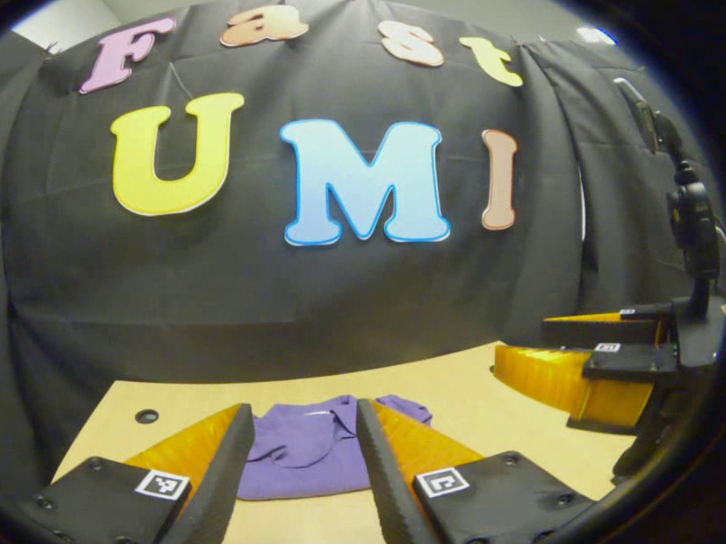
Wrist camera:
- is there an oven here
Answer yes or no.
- no
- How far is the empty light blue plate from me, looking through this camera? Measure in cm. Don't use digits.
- not in this picture
- From the camera, how far is point (x=238, y=147)? Measure in cm. Don't use digits.
- fifty-seven centimetres
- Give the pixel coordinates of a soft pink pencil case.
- not in this picture
- What's the distance to point (x=356, y=334) from the camera position? Measure in cm. Don't use digits.
- seventy-three centimetres
- Find the purple garment and give the pixel.
- (x=303, y=451)
